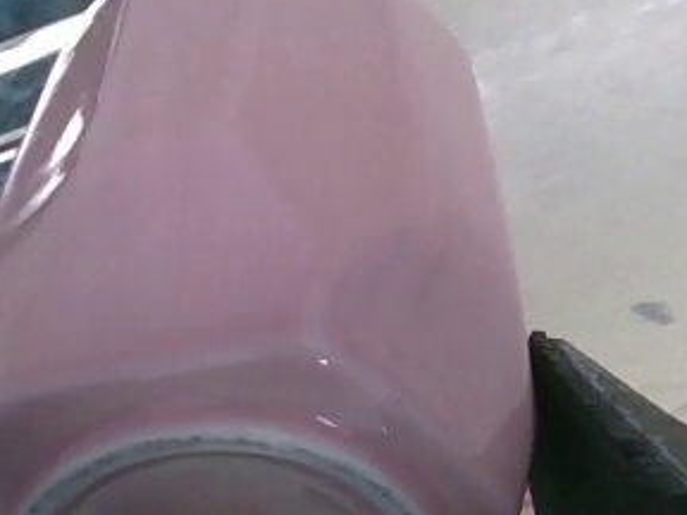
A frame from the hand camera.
### How far is it from the pink faceted mug at (254, 323) over to the point at (184, 158)?
2.6 centimeters.

### Need depth of the pink faceted mug at (254, 323) from the camera.
9.8 centimeters.

### Depth estimate for the point at (394, 146), please.
12.4 centimeters.

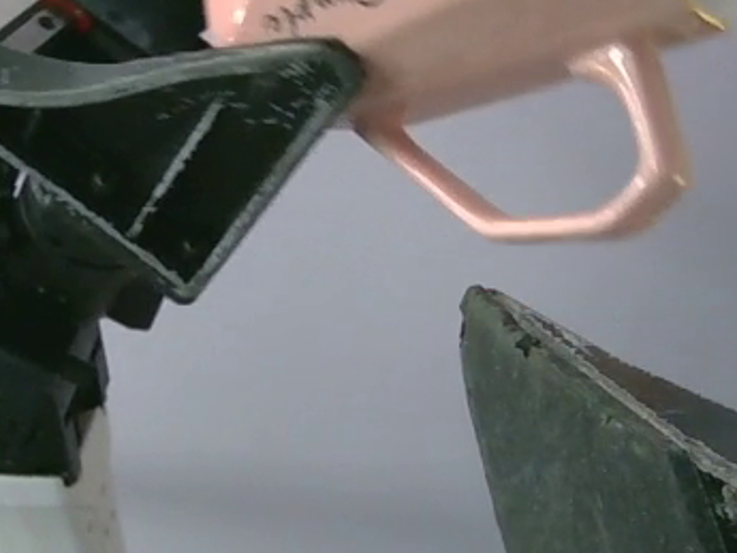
### How far is it from the point at (351, 253) over to the point at (189, 86)?
50.4 centimeters.

### Need depth of the point at (520, 28) from the camera.
18.8 centimeters.

### Depth estimate for the point at (150, 186), please.
24.0 centimeters.

